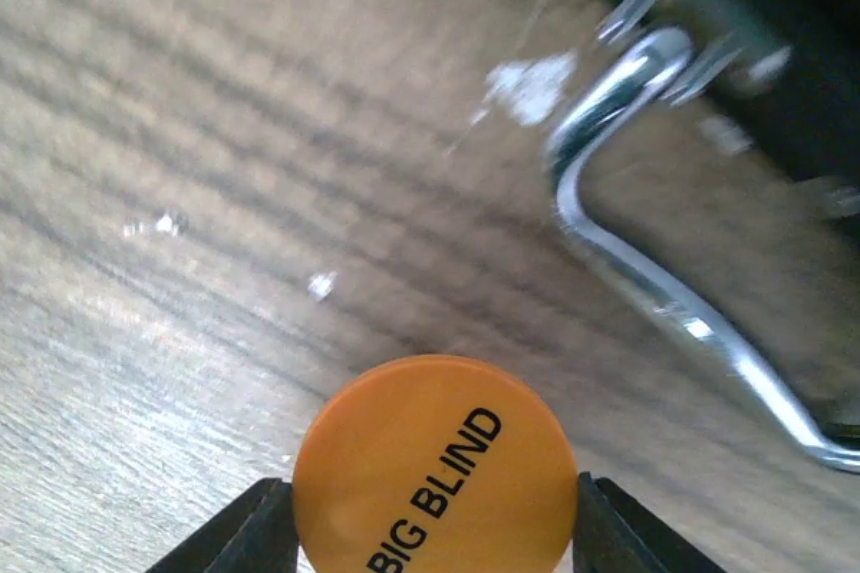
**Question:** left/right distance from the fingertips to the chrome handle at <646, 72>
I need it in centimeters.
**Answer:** Right: 3.4 centimeters.

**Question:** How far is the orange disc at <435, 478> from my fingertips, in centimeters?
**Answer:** 1.0 centimeters.

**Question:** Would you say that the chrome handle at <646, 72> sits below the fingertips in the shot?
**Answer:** No.

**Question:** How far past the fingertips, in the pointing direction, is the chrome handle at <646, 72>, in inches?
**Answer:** 1.0 inches.

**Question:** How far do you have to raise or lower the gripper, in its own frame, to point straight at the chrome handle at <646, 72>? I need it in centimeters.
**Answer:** Up: 6.8 centimeters.

